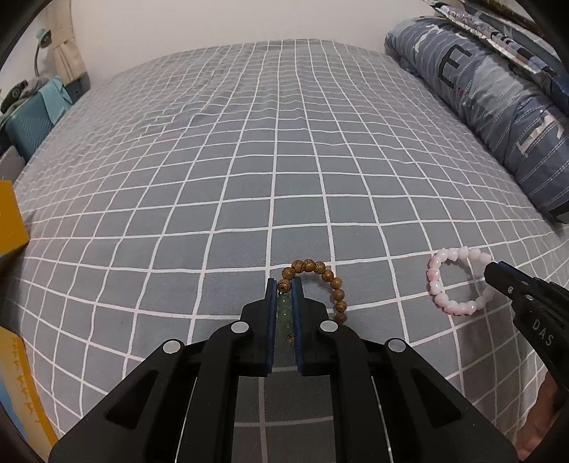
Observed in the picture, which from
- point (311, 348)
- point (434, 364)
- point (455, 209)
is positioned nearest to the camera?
point (311, 348)

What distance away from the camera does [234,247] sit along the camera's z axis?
0.171 meters

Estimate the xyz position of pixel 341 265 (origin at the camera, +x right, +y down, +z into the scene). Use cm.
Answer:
(4.5, 2.4, 16.2)

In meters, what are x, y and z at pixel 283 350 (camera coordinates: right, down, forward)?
(0.001, 0.073, 0.123)

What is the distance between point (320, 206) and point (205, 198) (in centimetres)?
11.3

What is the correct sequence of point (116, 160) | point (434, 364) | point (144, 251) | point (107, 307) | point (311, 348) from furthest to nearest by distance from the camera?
point (116, 160) > point (144, 251) > point (107, 307) > point (434, 364) > point (311, 348)

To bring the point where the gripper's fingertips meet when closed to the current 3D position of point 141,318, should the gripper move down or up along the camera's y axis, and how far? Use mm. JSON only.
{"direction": "down", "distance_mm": 29}

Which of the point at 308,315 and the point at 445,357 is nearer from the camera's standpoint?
the point at 308,315

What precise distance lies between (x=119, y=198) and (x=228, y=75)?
0.475 meters

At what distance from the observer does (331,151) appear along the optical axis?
0.263m

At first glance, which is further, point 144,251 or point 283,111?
point 283,111

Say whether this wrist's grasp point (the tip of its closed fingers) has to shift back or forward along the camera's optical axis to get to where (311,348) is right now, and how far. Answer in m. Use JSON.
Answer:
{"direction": "back", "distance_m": 0.063}

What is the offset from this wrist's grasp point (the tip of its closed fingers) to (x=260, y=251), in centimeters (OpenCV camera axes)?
(-1.7, -2.1, 3.9)

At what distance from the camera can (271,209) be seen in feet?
0.644

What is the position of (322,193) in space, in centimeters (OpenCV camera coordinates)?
(3.9, -4.0, 21.2)

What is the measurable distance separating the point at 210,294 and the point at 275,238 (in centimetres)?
6.7

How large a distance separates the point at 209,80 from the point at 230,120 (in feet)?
0.972

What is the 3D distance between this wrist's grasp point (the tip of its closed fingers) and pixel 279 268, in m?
0.032

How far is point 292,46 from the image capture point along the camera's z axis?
57.3 centimetres

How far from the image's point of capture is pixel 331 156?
10.06 inches

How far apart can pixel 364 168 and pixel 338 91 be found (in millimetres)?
299

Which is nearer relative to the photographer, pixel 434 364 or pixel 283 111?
pixel 434 364

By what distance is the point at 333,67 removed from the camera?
497mm

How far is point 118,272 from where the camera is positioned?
0.500ft

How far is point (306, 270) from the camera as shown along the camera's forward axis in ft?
0.464

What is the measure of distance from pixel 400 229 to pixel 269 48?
780 mm

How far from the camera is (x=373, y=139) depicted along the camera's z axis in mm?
291
